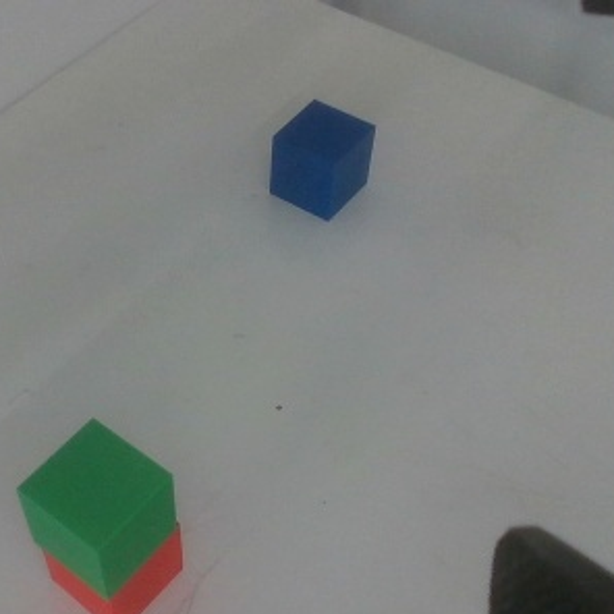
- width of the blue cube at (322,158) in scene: 3 in
